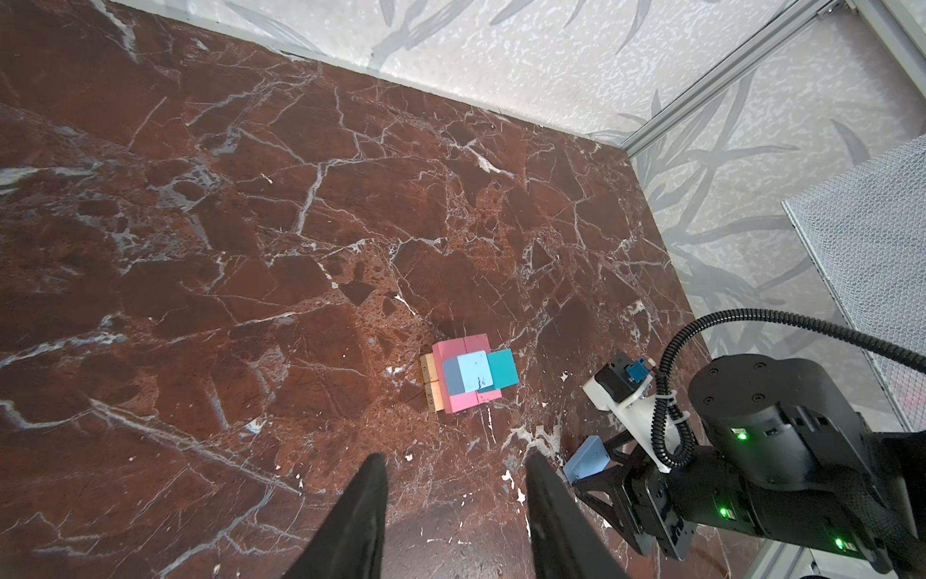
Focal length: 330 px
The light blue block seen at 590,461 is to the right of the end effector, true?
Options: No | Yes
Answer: Yes
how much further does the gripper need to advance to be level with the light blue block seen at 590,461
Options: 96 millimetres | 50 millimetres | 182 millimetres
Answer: 182 millimetres
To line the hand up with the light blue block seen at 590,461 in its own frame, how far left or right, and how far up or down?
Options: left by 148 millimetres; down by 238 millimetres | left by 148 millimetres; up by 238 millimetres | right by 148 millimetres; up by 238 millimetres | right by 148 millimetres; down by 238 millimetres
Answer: right by 148 millimetres; down by 238 millimetres
